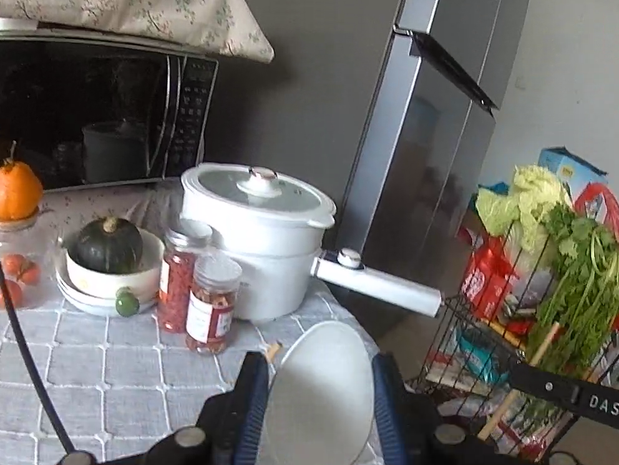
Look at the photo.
If this photo were mirrored left-to-right, would the jar @ x=214, y=275 then appear to the left of the white spoon @ x=319, y=414?
Answer:
No
If I tell someone standing where the camera is to look left of the white spoon @ x=319, y=414 to find the jar @ x=214, y=275, is that correct advice?
Answer:
Yes
Which of the white spoon @ x=319, y=414 or the jar @ x=214, y=275 would a ball rolled straight from the camera at constant speed take longer to hit, if aimed at each in turn?
Answer:
The jar
Assuming they are the same real size, which would fill more of this camera's frame, the jar @ x=214, y=275 or the white spoon @ x=319, y=414?
Answer:
The white spoon
